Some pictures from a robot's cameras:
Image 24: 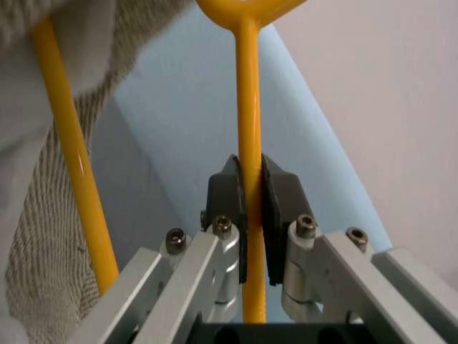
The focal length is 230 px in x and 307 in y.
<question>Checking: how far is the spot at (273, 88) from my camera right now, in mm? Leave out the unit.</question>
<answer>491</answer>
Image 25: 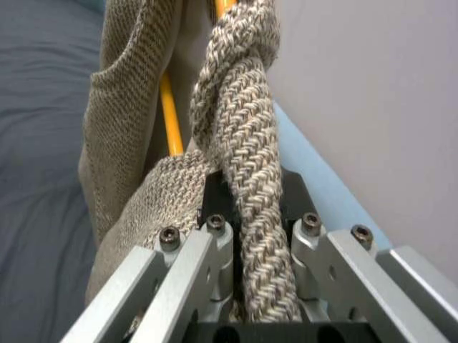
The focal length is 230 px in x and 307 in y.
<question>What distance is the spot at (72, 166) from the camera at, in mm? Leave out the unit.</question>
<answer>579</answer>
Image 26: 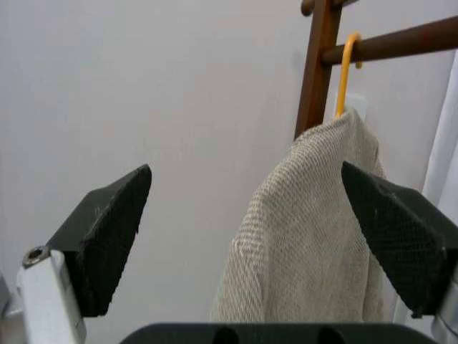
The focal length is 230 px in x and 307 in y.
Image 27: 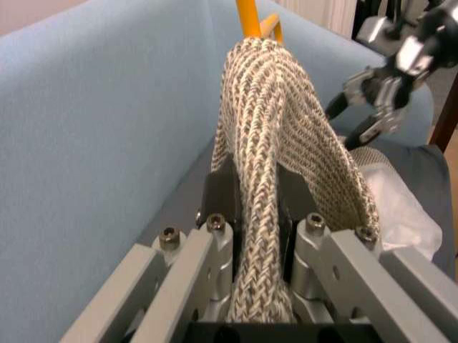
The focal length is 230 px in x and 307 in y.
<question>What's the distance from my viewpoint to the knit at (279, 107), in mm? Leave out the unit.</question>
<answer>126</answer>
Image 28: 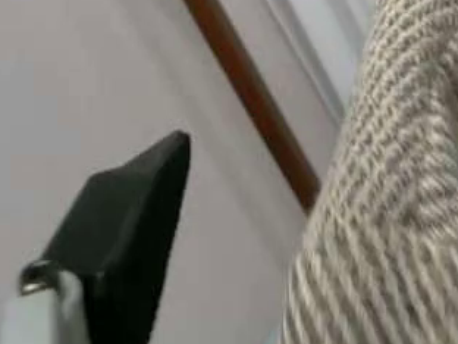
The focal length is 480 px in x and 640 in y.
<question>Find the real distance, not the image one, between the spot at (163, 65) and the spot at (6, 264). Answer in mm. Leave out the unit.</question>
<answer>363</answer>
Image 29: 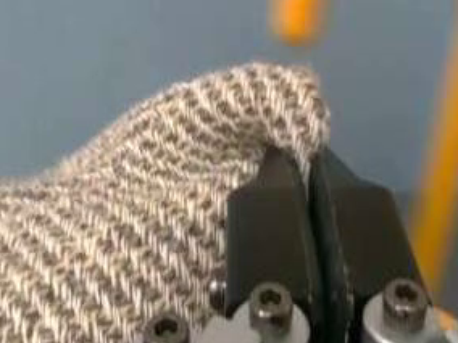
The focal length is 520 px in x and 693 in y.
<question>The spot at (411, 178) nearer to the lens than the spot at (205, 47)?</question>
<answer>no</answer>
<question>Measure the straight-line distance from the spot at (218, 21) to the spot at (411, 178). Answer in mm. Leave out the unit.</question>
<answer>302</answer>
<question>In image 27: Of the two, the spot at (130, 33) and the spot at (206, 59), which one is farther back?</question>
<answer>spot at (206, 59)</answer>
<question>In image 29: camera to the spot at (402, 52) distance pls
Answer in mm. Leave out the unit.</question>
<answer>570</answer>
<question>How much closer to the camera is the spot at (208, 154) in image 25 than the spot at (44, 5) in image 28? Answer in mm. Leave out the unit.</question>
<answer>578</answer>
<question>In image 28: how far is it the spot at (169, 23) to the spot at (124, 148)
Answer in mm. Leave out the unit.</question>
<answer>228</answer>
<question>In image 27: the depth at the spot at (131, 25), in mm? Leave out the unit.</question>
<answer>497</answer>
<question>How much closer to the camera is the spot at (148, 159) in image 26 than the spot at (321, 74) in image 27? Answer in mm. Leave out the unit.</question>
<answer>79</answer>
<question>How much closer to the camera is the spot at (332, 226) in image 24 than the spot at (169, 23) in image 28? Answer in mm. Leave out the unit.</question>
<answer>403</answer>
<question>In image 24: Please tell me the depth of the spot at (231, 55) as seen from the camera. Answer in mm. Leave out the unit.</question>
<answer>508</answer>
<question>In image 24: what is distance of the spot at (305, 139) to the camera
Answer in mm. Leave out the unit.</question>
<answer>484</answer>
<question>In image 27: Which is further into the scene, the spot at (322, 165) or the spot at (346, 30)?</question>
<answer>spot at (346, 30)</answer>
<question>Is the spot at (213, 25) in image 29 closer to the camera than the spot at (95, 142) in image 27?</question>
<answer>no</answer>
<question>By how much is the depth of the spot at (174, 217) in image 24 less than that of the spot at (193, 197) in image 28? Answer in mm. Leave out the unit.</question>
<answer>218</answer>
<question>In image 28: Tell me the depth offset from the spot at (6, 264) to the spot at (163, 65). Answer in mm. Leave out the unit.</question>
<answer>258</answer>
